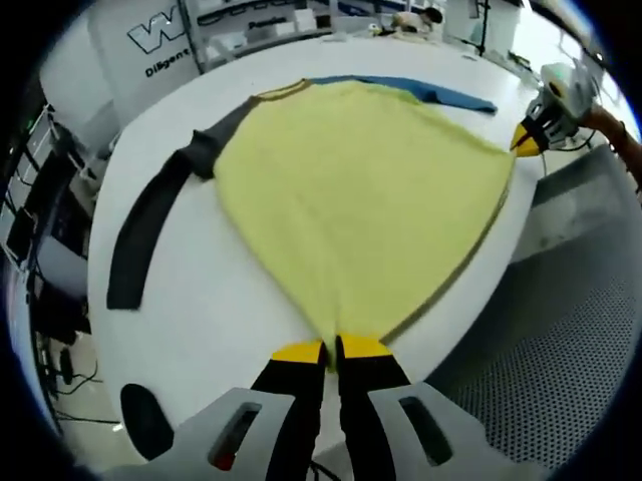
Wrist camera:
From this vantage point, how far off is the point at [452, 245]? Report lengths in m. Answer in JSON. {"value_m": 0.153}
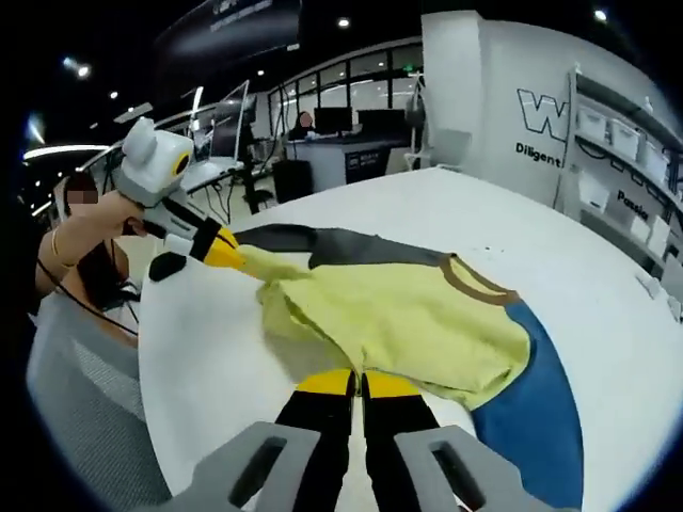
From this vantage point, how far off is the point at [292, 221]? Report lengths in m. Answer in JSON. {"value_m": 0.485}
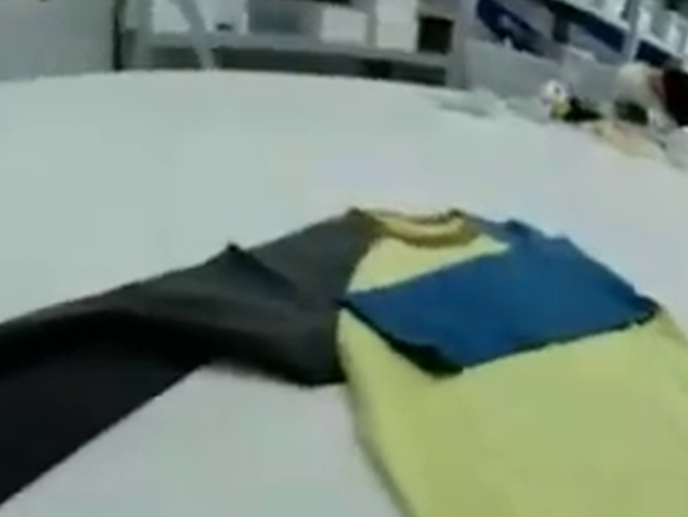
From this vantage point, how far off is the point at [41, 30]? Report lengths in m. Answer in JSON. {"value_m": 2.163}
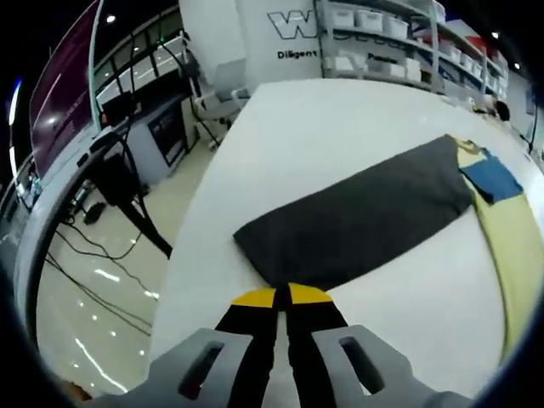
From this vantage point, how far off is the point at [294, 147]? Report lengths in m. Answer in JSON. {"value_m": 0.268}
